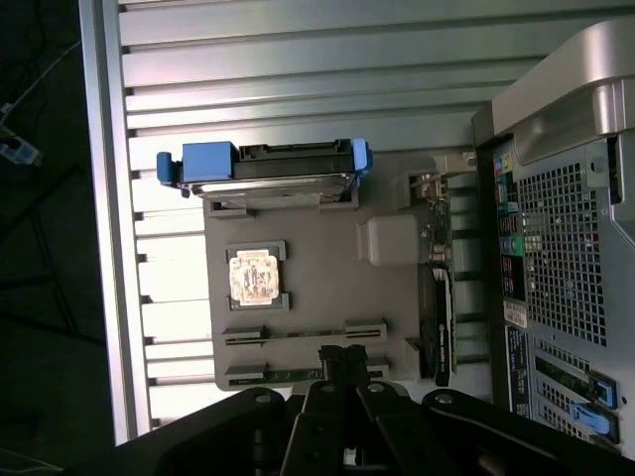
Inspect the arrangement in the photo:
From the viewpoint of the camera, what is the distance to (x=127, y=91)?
1.219 ft

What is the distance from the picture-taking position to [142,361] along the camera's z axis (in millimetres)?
372

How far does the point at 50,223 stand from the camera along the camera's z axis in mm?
1169

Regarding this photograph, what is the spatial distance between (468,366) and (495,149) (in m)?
0.201

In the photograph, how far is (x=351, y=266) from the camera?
35.9 cm

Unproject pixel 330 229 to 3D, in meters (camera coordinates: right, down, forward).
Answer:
(0.013, -0.012, 0.359)

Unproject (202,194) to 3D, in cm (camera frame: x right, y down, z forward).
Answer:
(-6.7, -2.9, 23.2)

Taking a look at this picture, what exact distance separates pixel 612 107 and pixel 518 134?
0.099 meters

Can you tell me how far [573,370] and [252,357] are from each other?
0.839 feet

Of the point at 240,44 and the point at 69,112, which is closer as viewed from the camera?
the point at 240,44

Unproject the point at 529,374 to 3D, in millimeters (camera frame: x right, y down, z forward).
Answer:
(191, 118, 347)

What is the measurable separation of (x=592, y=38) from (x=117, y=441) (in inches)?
18.94

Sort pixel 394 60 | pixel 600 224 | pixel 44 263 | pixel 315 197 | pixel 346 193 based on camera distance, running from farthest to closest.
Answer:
1. pixel 44 263
2. pixel 394 60
3. pixel 346 193
4. pixel 315 197
5. pixel 600 224

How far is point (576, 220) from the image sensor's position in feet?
0.790

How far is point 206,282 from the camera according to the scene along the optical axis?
0.368 m

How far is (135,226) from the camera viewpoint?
37.2 centimetres

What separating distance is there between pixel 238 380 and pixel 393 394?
26.1 cm

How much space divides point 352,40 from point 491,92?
0.459ft

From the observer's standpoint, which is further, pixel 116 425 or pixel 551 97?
pixel 116 425

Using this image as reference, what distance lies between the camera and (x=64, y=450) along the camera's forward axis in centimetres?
119.6

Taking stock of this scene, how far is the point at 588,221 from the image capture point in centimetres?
23.1

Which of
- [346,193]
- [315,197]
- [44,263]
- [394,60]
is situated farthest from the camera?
[44,263]

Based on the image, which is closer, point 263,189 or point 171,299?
point 263,189
